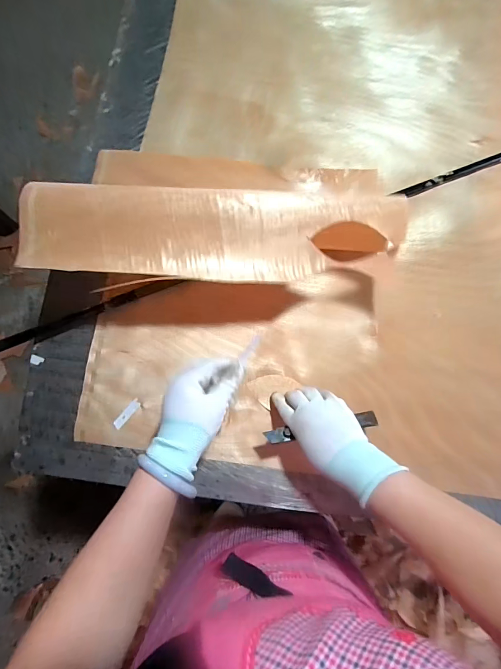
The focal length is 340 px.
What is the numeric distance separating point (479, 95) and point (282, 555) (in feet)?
2.943

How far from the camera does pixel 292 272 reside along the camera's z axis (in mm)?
468

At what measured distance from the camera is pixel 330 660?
8.53 inches

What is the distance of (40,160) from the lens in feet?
5.180

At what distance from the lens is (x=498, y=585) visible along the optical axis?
292 millimetres

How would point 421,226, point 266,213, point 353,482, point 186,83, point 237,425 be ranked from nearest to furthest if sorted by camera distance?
point 353,482
point 266,213
point 237,425
point 421,226
point 186,83

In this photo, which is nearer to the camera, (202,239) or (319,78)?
(202,239)

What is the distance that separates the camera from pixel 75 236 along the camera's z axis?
0.435 meters

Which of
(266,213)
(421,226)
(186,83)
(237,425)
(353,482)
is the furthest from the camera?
(186,83)

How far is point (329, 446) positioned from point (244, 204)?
0.328m

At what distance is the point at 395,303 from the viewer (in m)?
0.551

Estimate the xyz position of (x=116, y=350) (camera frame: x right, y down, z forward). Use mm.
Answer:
(-216, 25, 550)

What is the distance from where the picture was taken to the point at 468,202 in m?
0.600

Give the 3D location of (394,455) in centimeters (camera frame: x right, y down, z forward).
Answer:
(22.0, 18.4, 51.9)

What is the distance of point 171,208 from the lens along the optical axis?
446mm

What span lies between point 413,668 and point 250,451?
0.333 meters

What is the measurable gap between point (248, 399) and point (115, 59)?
73.0 centimetres

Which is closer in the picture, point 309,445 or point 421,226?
point 309,445

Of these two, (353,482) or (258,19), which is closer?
(353,482)

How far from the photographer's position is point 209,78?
0.671 metres

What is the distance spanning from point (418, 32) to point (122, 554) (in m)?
1.023

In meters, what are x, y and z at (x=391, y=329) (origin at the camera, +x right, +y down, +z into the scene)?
(0.226, -0.008, 0.548)

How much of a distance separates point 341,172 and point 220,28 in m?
0.414
